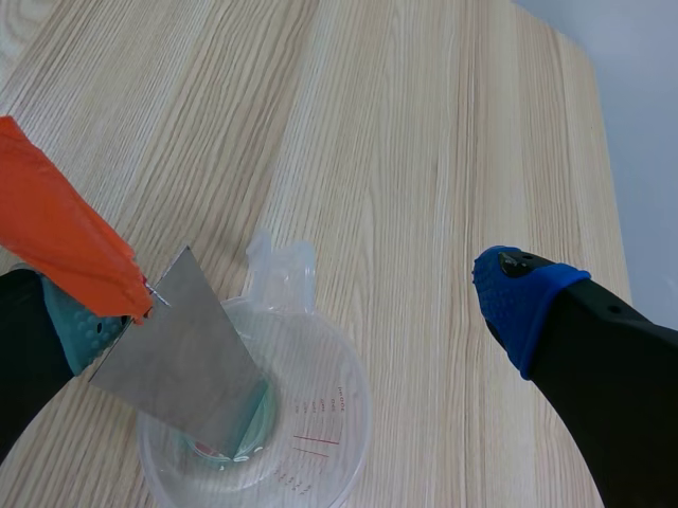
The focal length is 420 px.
**Compare the depth of the spot at pixel x=604, y=194 and the spot at pixel x=555, y=32; which is closer to the camera?
[A] the spot at pixel x=555, y=32 [B] the spot at pixel x=604, y=194**
[B] the spot at pixel x=604, y=194

**which one closer to camera, the spot at pixel x=218, y=31 or the spot at pixel x=121, y=430?
[A] the spot at pixel x=121, y=430 [B] the spot at pixel x=218, y=31**
[A] the spot at pixel x=121, y=430

**Depth of the spot at pixel x=320, y=220 from the viewer?
[A] 54.1 centimetres [B] 95.0 centimetres [C] 30.8 centimetres [D] 167.0 centimetres**
[C] 30.8 centimetres

**Next, the distance between the spot at pixel x=555, y=32 and the spot at pixel x=660, y=93.
[A] 8.8 centimetres [B] 16.6 centimetres**
[B] 16.6 centimetres

**Is the spot at pixel x=612, y=50 out past 130 centimetres from the camera?
[A] No [B] Yes**
[A] No

**what is distance of the spot at pixel x=660, y=93 to the camera
[A] 98.3 centimetres [B] 56.2 centimetres**
[B] 56.2 centimetres

**Any idea how far the spot at pixel x=604, y=194 is from the spot at pixel x=218, y=31?
[A] 44.9 centimetres [B] 21.4 centimetres**
[A] 44.9 centimetres

